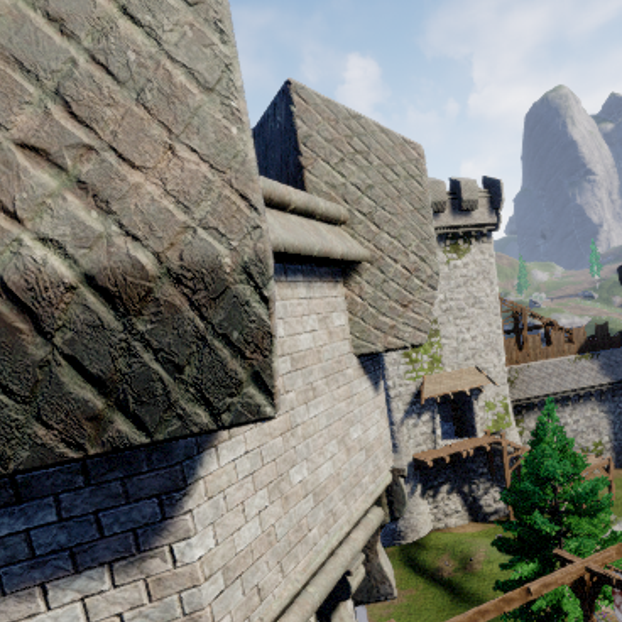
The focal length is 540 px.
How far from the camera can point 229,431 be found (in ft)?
9.63

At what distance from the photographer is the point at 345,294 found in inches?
187

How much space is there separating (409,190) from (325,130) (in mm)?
888

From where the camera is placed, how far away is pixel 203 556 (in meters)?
2.57

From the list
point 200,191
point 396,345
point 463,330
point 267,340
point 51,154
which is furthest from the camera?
point 463,330

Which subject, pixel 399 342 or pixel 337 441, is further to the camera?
pixel 399 342

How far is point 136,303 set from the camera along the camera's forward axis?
1.90m

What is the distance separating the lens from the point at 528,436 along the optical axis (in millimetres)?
39940

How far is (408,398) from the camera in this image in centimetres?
3425

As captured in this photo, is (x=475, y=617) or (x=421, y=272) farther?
(x=475, y=617)

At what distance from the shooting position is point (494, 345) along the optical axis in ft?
121

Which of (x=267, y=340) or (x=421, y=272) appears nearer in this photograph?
(x=267, y=340)

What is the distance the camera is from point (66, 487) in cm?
237

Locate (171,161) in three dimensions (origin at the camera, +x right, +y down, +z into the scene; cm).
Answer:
(-43, -46, 192)

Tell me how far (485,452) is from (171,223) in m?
37.7

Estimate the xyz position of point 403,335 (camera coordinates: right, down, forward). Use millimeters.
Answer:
(862, 240, 4908)

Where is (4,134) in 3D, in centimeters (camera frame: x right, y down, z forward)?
(-85, -48, 178)

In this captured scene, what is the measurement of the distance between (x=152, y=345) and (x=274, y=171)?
3615 millimetres

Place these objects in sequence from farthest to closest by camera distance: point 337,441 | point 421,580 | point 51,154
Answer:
point 421,580 > point 337,441 > point 51,154

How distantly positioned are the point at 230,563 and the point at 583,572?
15.6 meters

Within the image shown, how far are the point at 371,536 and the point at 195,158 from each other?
14.3ft

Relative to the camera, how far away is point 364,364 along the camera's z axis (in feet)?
16.2

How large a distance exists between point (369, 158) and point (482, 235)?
112 feet
